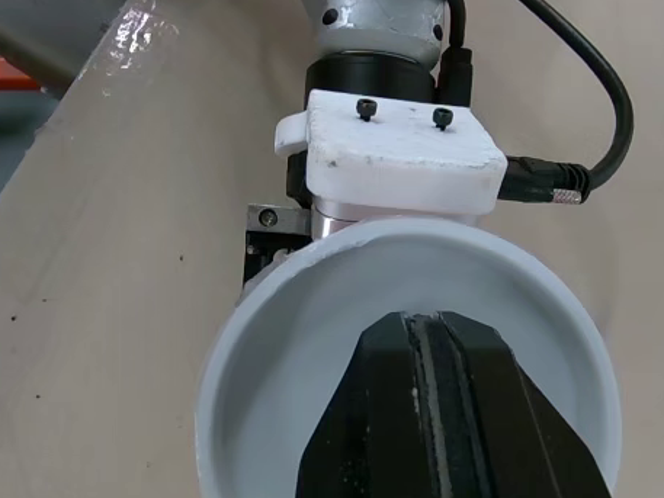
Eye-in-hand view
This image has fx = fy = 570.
The surface at <323, 317> is how far from the camera? Measure in centimetres. Round it.
About 10 centimeters.

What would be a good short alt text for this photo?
Black gripper over a white bowl

Of the surface at <134, 282> and the surface at <244, 413>, which sits deeper in the scene?
The surface at <134, 282>.

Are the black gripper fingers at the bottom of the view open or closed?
The gripper looks closed, with its two fingers side by side.

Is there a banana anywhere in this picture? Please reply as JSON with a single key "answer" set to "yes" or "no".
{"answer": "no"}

Say the depth of the white bowl near <246, 362>. Measure in centimetres. Round it.
About 9 centimeters.

